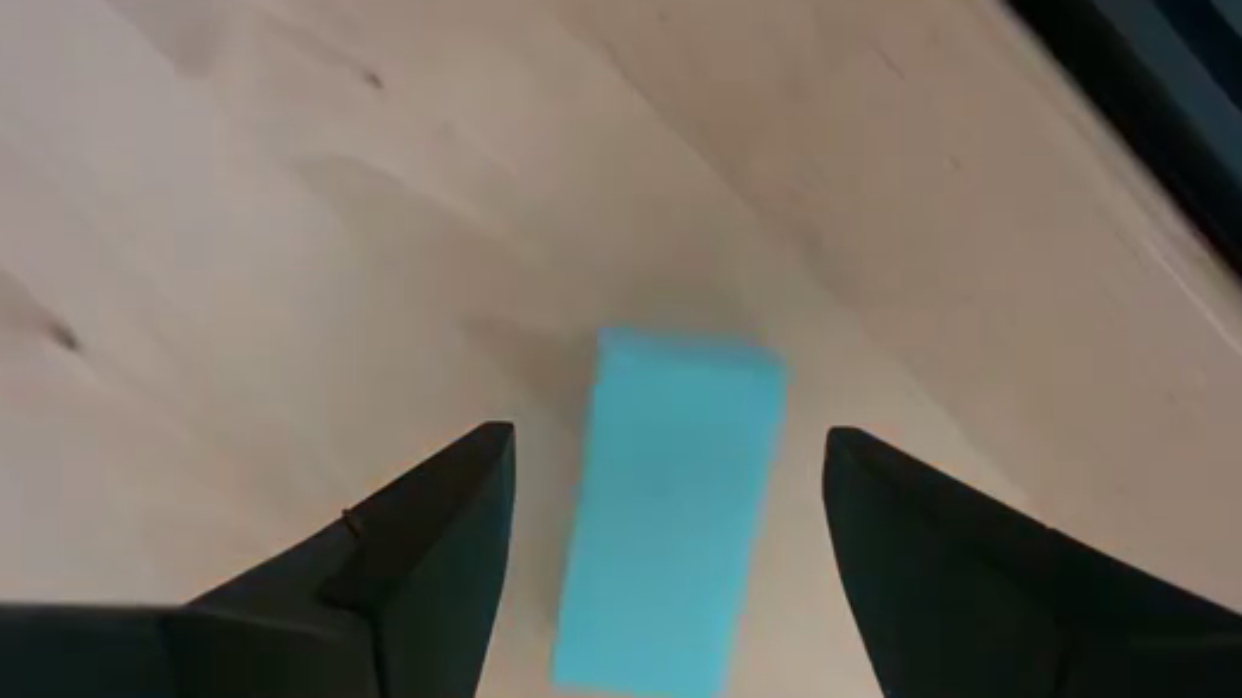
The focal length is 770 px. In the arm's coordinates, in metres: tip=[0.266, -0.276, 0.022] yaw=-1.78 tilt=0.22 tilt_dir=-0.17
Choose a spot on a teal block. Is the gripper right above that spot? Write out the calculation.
Teal block: pixel (665, 515)
Spot straight below the gripper: (666, 432)
Offset right in the picture ≈ 0.000 m
Offset up in the picture ≈ -0.014 m
Picture right, in the arm's axes = (cos(yaw), sin(yaw)) = (cos(-1.78), sin(-1.78)) = (-0.208, -0.978)
Picture up, in the arm's axes = (-sin(yaw), cos(yaw)) = (0.978, -0.208)
Move = offset right * picture right + offset up * picture up = 0.000 * (-0.208, -0.978) + (-0.014) * (0.978, -0.208) = (-0.014, 0.003) m
Target = tip + move = (0.266, -0.276) + (-0.014, 0.003) = (0.252, -0.273) m
Length of the move = sqrt((-0.014)^2 + 0.003^2) = 0.014 m
Lined up (within 0.02 m)? 0.014 < 0.02, so yes
